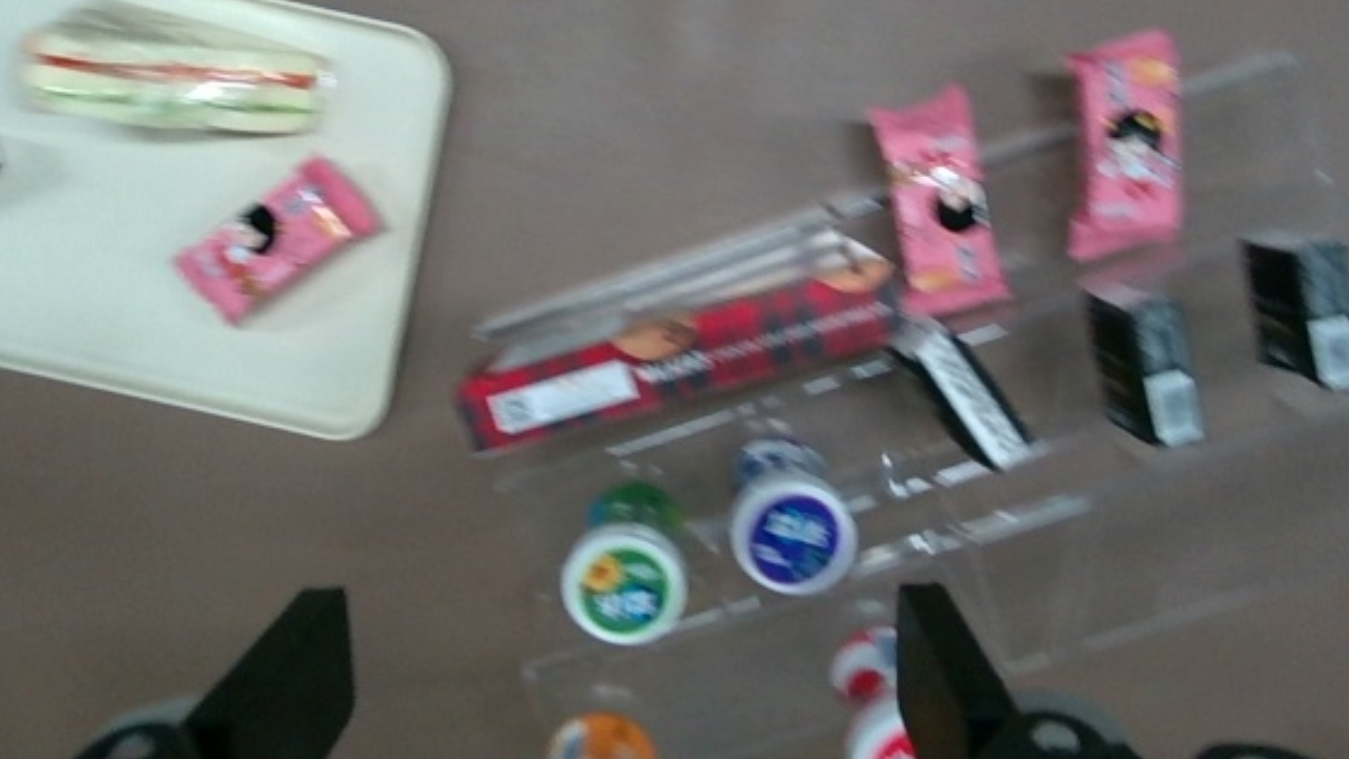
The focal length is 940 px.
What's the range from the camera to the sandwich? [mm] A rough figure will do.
572 millimeters
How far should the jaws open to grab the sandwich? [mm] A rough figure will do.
71 millimeters
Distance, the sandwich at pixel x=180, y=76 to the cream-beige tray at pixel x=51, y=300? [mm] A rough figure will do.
174 millimeters
